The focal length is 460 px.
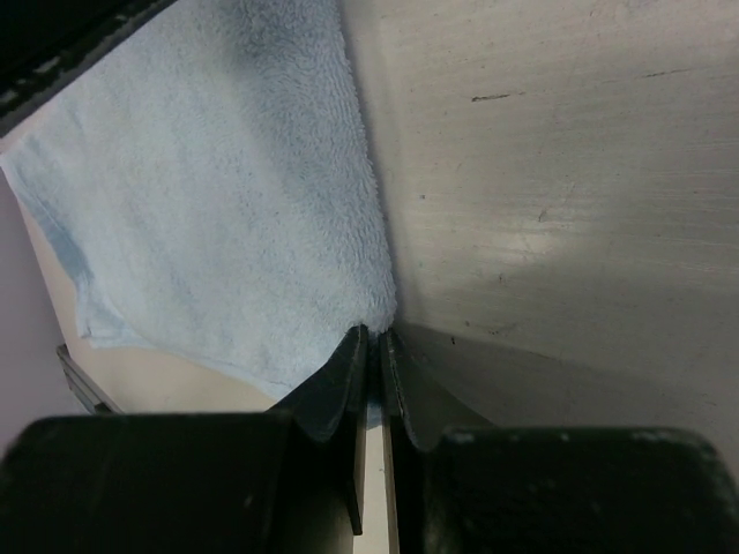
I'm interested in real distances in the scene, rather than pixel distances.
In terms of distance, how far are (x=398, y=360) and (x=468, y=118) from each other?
6.3cm

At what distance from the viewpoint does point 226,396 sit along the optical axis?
27.1cm

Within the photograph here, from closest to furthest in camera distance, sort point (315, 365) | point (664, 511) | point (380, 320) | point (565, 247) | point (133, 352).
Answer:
point (664, 511) → point (565, 247) → point (380, 320) → point (315, 365) → point (133, 352)

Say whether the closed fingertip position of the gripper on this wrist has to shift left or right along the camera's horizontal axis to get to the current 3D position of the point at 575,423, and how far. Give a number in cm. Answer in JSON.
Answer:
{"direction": "right", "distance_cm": 5.2}

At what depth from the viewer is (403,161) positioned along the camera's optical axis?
12.9 centimetres

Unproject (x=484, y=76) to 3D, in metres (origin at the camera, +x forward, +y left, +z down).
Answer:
(0.106, -0.025, -0.049)

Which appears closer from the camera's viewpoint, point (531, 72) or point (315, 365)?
point (531, 72)

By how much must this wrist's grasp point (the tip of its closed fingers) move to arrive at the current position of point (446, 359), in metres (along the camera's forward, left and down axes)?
(-0.009, -0.022, 0.005)

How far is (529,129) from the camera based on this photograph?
0.335ft

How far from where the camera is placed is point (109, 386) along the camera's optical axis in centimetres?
52.8

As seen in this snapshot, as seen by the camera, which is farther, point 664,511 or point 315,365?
point 315,365

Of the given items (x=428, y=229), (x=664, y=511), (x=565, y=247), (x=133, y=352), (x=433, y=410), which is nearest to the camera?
(x=664, y=511)

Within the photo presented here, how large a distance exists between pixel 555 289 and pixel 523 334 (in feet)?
0.053

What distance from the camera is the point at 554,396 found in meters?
0.117

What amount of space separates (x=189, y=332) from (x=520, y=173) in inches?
8.28

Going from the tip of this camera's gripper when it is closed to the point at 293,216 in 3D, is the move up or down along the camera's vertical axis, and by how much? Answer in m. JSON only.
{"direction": "up", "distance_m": 0.042}

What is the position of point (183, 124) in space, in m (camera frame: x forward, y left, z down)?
(0.188, 0.082, -0.067)

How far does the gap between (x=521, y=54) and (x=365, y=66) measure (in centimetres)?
4.8

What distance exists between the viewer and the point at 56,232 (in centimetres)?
32.8

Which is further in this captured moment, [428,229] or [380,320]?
[380,320]

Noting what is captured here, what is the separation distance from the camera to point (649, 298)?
9.5cm

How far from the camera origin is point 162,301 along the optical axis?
0.861ft

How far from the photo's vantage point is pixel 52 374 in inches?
26.91

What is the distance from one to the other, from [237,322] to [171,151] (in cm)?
8.3

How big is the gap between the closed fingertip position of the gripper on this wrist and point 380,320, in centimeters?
0.6

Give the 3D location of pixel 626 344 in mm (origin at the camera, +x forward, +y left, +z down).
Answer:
(101, -55, 13)
